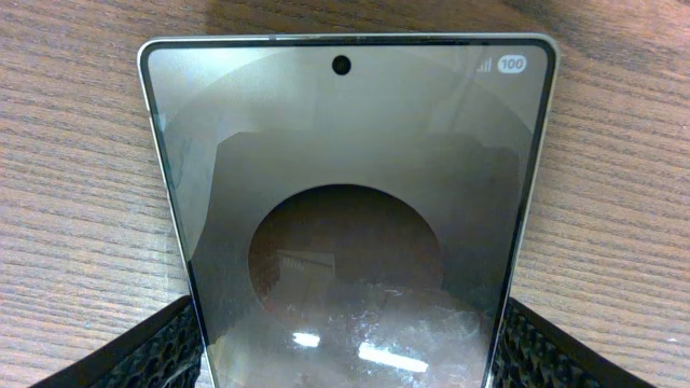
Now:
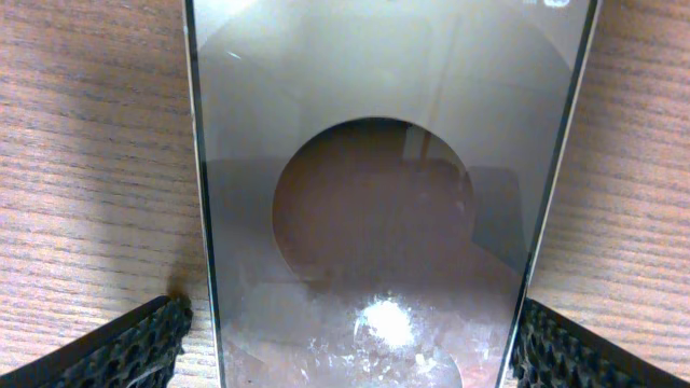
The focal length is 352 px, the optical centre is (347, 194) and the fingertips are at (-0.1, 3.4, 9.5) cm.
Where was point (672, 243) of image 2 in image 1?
[608, 263]
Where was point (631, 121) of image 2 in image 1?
[571, 164]
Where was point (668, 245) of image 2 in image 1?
[605, 265]
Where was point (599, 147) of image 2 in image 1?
[548, 183]
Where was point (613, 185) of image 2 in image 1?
[560, 214]
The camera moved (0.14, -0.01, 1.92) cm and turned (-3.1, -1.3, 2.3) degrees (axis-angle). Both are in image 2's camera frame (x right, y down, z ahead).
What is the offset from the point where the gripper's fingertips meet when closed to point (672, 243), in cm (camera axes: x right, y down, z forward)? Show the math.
In image 1: (608, 263)
Lens distortion: small
Without the rotation = (608, 263) rotated by (3.1, 1.3, -2.3) degrees = (621, 234)
Disparity in x = 621 − 672 = -51 px
Pixels from centre = 621 − 347 = 274 px
Depth = (focal length × move right − pixels from centre × move ahead) / disparity = (352 × 0.14 − 274 × 1.92) / (-51) = (49.28 − 526.08) / (-51) = -476.8 / (-51) = 9.3 cm
Right of the camera = (x − centre x) × depth / focal length = (672 − 347) × 9.3 / 352 = 8.6 cm
Down from the camera = (y − centre y) × depth / focal length = (243 − 194) × 9.3 / 352 = 1.3 cm
Offset = (right, down, depth) − fingertips = (8.6, 1.3, 9.3) − (-0.1, 3.4, 9.5) = (8.7, -2.1, -0.2) cm
If I closed now, would that point be between the fingertips? no
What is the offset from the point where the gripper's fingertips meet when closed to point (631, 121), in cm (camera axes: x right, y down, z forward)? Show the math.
In image 1: (571, 164)
Lens distortion: small
Without the rotation = (571, 164) rotated by (3.1, 1.3, -2.3) degrees = (582, 135)
Disparity in x = 582 − 631 = -49 px
Pixels from centre = 582 − 347 = 235 px
Depth = (focal length × move right − pixels from centre × move ahead) / disparity = (352 × 0.14 − 235 × 1.92) / (-49) = (49.28 − 451.2) / (-49) = -401.92 / (-49) = 8.2 cm
Right of the camera = (x − centre x) × depth / focal length = (631 − 347) × 8.2 / 352 = 6.6 cm
Down from the camera = (y − centre y) × depth / focal length = (121 − 194) × 8.2 / 352 = -1.7 cm
Offset = (right, down, depth) − fingertips = (6.6, -1.7, 8.2) − (-0.1, 3.4, 9.5) = (6.7, -5.1, -1.3) cm
If I closed now, would that point be between the fingertips? no
